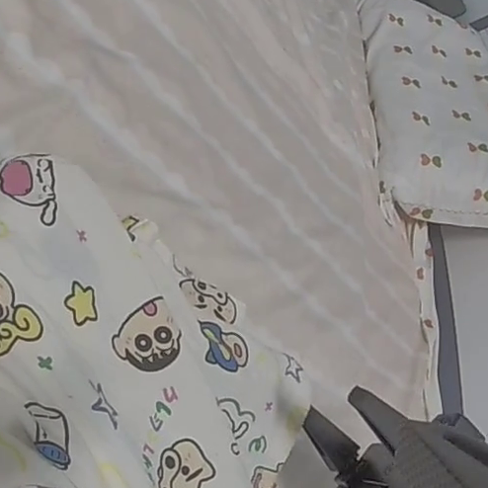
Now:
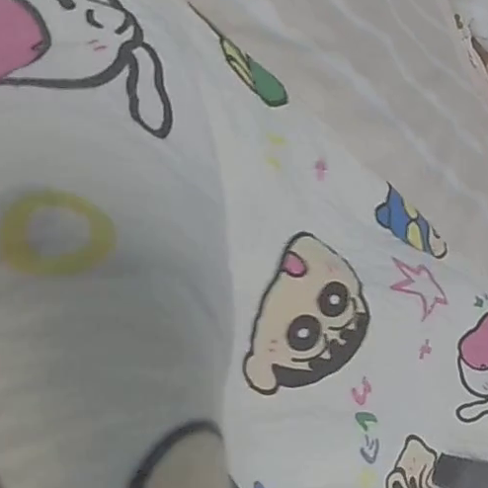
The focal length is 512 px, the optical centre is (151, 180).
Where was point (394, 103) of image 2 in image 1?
[268, 245]
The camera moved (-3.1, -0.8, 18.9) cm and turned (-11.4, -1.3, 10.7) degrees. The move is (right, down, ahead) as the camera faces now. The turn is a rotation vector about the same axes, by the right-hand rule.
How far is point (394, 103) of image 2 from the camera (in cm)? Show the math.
Match in image 1: (268, 245)
Lens distortion: too large to triangulate
Estimated depth: about 32.0 cm
